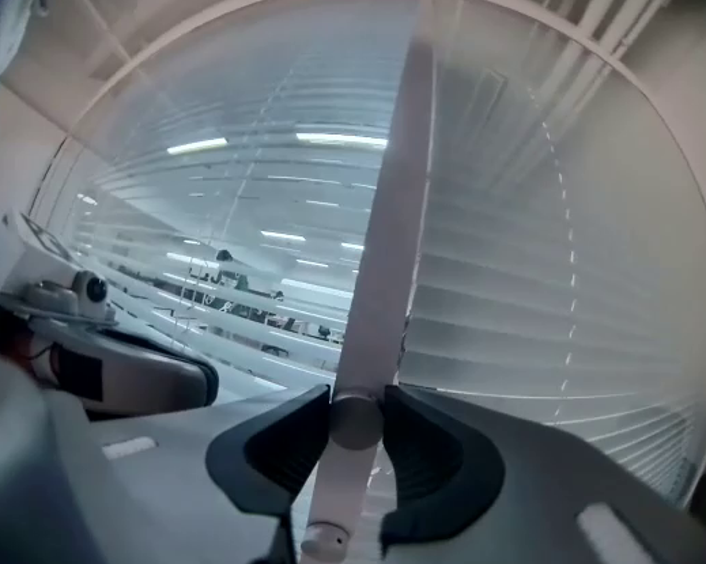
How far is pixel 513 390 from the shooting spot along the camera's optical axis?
126 mm

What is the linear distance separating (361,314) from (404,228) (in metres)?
0.056

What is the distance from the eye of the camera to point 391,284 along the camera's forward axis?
112mm

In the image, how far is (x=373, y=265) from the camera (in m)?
0.115

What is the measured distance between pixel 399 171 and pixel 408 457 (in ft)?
0.519

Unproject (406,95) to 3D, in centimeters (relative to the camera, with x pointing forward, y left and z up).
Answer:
(13.2, -4.3, 15.4)

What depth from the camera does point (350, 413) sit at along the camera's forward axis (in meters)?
0.096

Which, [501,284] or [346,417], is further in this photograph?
[501,284]

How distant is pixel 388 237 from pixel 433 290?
0.056 metres

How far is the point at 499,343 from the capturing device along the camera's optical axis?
13.3 centimetres

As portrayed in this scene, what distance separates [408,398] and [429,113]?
0.627 ft

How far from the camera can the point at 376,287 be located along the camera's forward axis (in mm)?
113

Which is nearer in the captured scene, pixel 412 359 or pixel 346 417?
pixel 346 417

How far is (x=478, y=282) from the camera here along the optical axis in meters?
0.141

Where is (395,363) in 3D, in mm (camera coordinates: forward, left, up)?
(107, -23, -45)

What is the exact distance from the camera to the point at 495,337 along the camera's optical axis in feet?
0.439

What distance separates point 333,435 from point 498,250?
0.571 ft

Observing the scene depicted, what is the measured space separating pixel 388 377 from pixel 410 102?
0.658 feet

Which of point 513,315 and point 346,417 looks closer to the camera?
point 346,417

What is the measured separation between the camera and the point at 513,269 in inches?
5.49

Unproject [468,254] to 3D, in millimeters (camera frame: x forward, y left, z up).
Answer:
(145, -89, 21)
